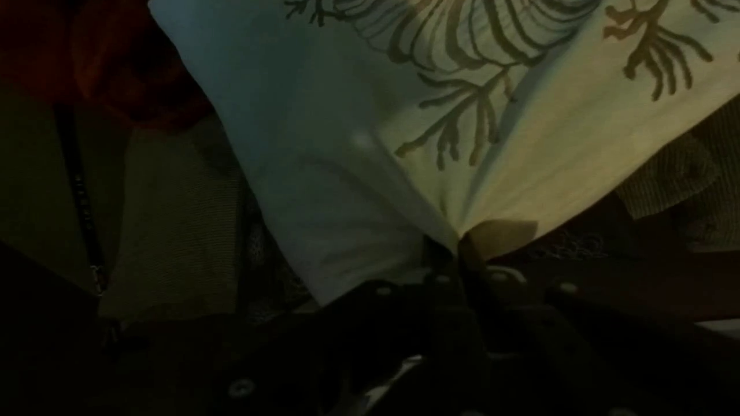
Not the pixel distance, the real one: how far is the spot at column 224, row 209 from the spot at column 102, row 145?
~390 millimeters

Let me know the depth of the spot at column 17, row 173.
~892 millimeters

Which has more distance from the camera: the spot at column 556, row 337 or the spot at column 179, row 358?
The spot at column 179, row 358

